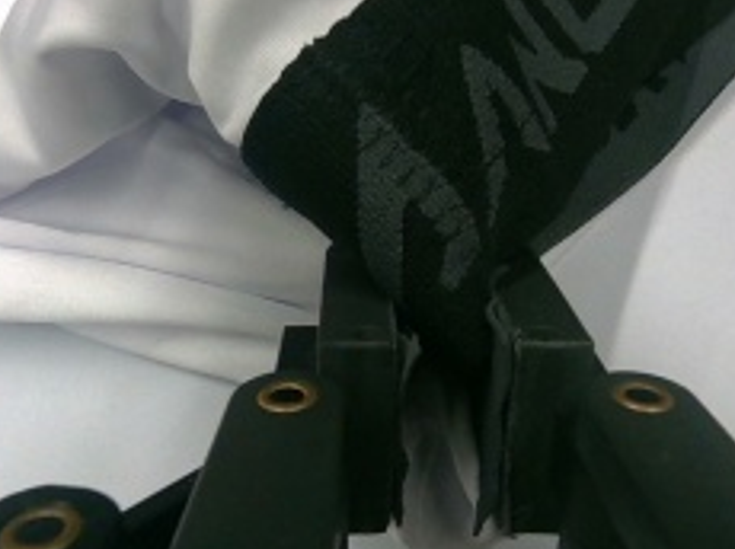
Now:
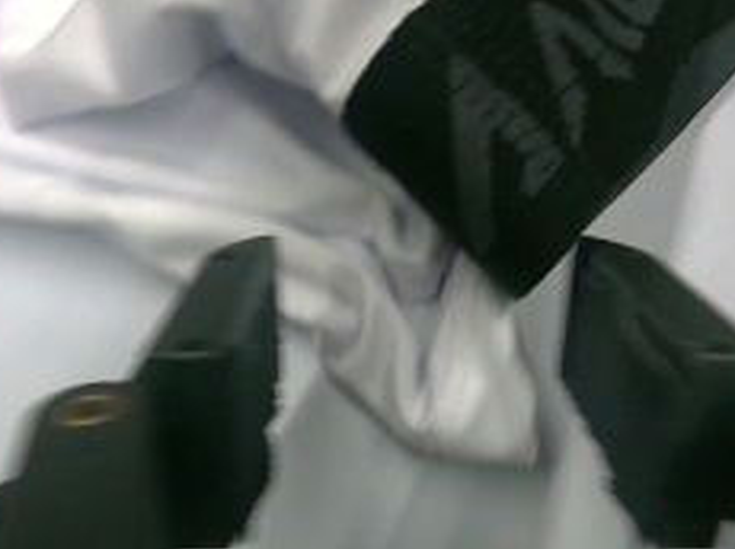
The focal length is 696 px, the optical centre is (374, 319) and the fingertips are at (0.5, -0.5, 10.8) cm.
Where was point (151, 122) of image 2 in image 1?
[107, 189]
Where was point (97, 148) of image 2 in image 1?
[56, 226]
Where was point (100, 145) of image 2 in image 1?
[60, 222]
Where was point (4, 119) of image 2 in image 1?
out of view
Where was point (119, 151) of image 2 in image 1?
[79, 226]
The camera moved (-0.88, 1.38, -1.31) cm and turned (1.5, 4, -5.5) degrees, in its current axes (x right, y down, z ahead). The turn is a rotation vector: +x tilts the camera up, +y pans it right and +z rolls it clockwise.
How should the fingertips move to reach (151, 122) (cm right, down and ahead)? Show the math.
Same point in image 1: (107, 189)
Lens distortion: small
Without the rotation = (107, 189) rotated by (-1.5, -4, 5.5) degrees = (65, 176)
Shift in x = 65 - 151 = -86 px
Pixels from centre = 65 - 374 = -309 px
Depth = (focal length * move right - pixels from centre * move ahead) / shift = (696 * (-0.88) - (-309) * (-1.31)) / (-86) = (-612.48 - 404.79) / (-86) = -1017.27 / (-86) = 11.8 cm
Right of the camera = (x - centre x) * depth / focal length = (151 - 374) * 11.8 / 696 = -3.8 cm
Down from the camera = (y - centre y) * depth / focal length = (122 - 319) * 11.8 / 696 = -3.3 cm
Offset = (right, down, depth) - fingertips = (-3.8, -3.3, 11.8) - (0.5, -0.5, 10.8) = (-4.3, -2.8, 1.0) cm
Between the fingers? no
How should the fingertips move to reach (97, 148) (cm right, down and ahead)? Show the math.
Same point in image 1: (56, 226)
Lens distortion: small
Without the rotation = (56, 226) rotated by (-1.5, -4, 5.5) degrees = (7, 208)
Shift in x = 7 - 97 = -90 px
Pixels from centre = 7 - 374 = -367 px
Depth = (focal length * move right - pixels from centre * move ahead) / shift = (696 * (-0.88) - (-367) * (-1.31)) / (-90) = (-612.48 - 480.77) / (-90) = -1093.25 / (-90) = 12.1 cm
Right of the camera = (x - centre x) * depth / focal length = (97 - 374) * 12.1 / 696 = -4.8 cm
Down from the camera = (y - centre y) * depth / focal length = (148 - 319) * 12.1 / 696 = -3.0 cm
Offset = (right, down, depth) - fingertips = (-4.8, -3.0, 12.1) - (0.5, -0.5, 10.8) = (-5.3, -2.5, 1.3) cm
Between the fingers? no
